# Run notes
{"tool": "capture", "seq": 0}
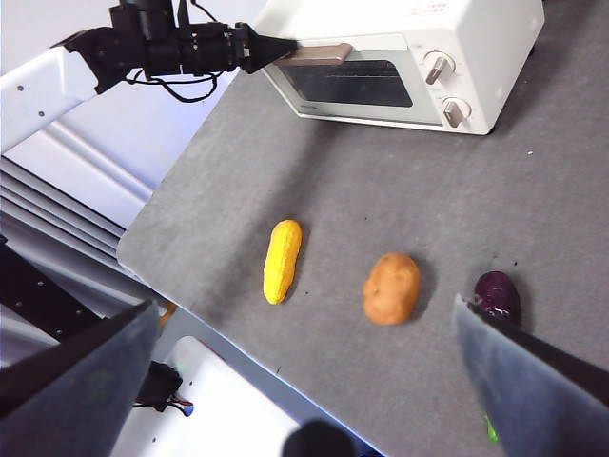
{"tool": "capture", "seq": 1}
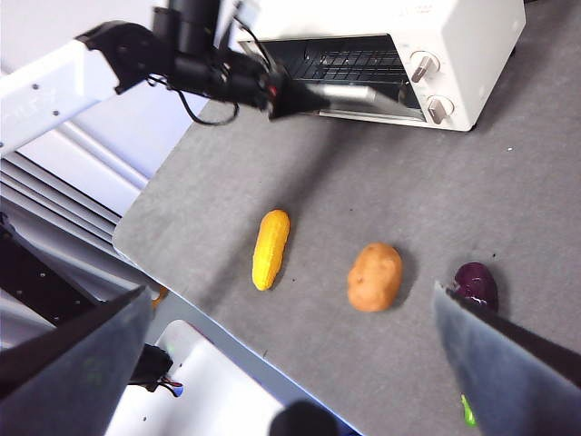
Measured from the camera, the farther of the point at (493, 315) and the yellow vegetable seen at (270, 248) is the yellow vegetable seen at (270, 248).
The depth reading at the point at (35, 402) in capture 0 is 7.7 cm.
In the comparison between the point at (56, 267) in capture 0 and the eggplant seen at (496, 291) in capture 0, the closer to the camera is the eggplant seen at (496, 291) in capture 0.
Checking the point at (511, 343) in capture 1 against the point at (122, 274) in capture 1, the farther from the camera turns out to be the point at (122, 274) in capture 1.
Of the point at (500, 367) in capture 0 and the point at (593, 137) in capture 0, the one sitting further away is the point at (593, 137) in capture 0.
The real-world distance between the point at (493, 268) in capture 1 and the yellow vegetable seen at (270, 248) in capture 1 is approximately 31.0 cm.
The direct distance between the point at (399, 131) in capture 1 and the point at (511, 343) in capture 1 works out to 60.1 cm.
